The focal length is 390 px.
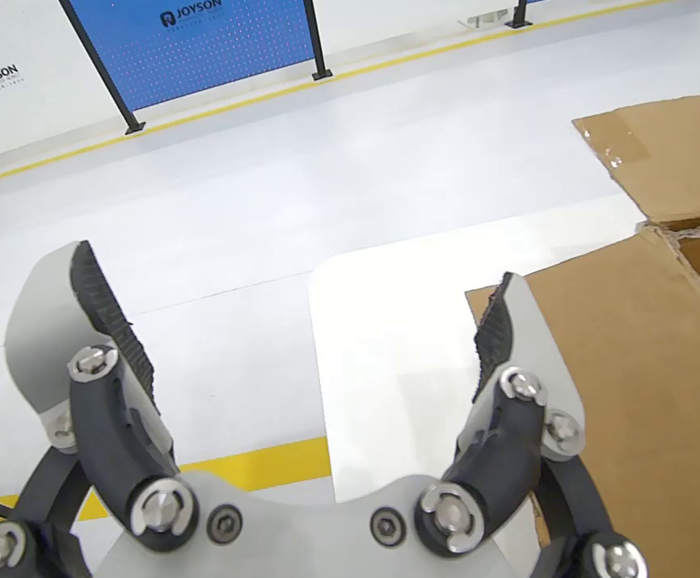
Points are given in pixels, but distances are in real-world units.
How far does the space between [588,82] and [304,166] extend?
63.39 inches

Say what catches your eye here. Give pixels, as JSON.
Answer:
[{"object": "box", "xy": [648, 388]}]

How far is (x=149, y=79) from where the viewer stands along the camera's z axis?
240.8 centimetres

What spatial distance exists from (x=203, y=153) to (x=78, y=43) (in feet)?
3.760

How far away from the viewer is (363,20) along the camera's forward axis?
247.1 cm

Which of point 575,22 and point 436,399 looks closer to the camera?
point 436,399

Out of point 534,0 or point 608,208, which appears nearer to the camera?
point 608,208

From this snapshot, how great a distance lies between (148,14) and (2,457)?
2494 mm

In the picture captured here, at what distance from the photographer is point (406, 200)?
169.8 cm

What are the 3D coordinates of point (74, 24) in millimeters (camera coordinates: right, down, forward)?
(-1719, -1660, 2057)

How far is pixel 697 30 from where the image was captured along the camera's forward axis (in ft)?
7.710

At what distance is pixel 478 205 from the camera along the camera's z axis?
5.348 ft

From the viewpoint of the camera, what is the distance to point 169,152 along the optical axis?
2.294 meters

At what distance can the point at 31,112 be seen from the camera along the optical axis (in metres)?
2.351

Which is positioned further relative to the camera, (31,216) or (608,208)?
(31,216)

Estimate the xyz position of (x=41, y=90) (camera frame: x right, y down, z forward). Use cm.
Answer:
(-211.2, -136.1, 226.8)

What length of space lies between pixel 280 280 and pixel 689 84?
2281 millimetres

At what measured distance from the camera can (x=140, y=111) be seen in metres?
2.578
